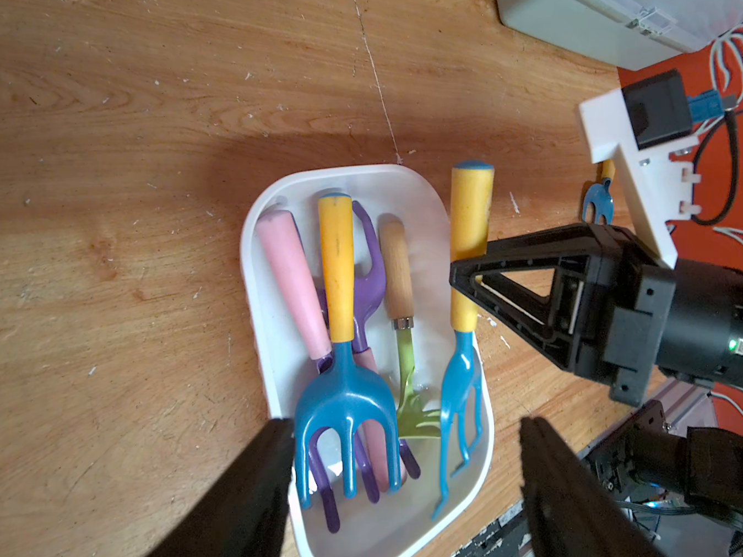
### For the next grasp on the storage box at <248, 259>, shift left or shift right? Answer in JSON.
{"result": "left"}

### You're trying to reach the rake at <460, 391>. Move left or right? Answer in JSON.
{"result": "right"}

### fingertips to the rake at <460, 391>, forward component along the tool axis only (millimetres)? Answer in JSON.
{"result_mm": 118}

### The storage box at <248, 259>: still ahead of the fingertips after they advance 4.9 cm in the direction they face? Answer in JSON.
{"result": true}

